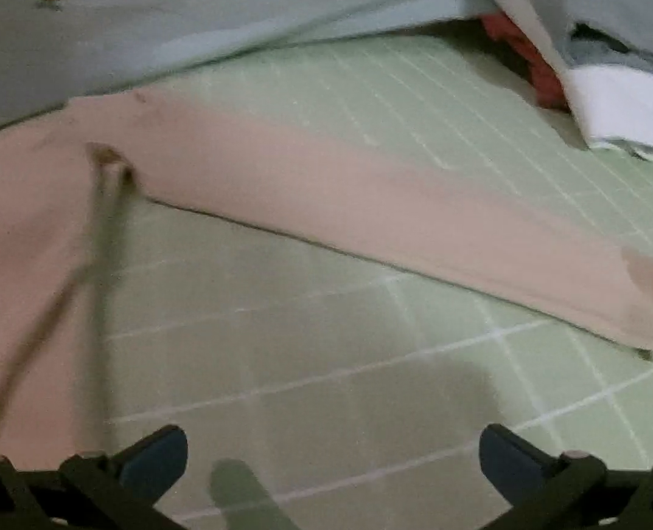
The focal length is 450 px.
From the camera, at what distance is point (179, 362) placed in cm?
19.0

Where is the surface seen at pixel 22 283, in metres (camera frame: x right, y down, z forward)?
(-0.180, 0.006, 0.226)

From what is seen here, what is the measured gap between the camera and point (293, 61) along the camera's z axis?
0.49m

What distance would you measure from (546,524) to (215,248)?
21.8 centimetres

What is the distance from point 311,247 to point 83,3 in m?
0.39

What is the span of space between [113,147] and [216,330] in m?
0.21

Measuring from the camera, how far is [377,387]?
18.0cm

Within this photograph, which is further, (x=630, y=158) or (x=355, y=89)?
(x=355, y=89)

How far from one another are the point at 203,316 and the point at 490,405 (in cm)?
13.6

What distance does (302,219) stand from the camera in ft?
0.85

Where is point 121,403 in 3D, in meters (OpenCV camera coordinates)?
(-0.089, 0.058, 0.174)

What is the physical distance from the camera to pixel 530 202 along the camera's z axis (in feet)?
0.91

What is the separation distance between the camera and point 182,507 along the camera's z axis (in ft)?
0.47

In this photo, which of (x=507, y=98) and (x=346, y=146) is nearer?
(x=346, y=146)

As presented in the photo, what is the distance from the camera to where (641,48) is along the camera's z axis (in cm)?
30.5

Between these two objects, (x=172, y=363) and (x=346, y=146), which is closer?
(x=172, y=363)

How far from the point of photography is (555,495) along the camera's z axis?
0.07 meters
